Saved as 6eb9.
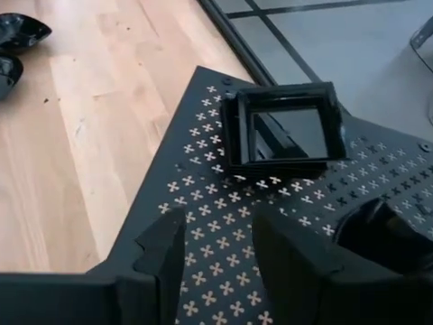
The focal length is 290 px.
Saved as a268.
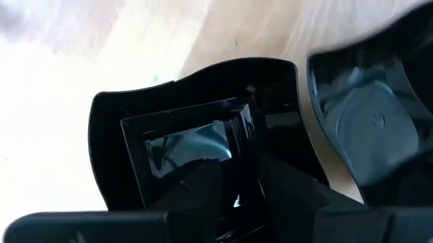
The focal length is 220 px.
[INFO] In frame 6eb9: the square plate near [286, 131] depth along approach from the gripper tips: 8.8 cm
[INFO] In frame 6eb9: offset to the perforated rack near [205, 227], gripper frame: Left by 0.0 cm, down by 4.1 cm and forward by 5.6 cm
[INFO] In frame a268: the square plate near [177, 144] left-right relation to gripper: Left
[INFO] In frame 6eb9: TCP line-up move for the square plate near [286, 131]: Right by 5.2 cm and up by 1.0 cm
